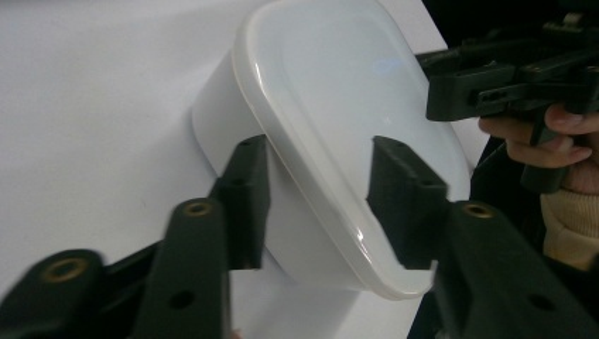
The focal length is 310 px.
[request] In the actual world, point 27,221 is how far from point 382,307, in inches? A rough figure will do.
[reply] around 7 in
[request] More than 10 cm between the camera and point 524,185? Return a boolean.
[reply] true
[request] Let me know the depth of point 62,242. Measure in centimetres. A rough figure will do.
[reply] around 10 cm
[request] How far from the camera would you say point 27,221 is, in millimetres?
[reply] around 99 mm
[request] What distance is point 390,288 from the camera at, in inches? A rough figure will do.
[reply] around 4 in
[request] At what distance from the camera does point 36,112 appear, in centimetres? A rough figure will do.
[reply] around 11 cm
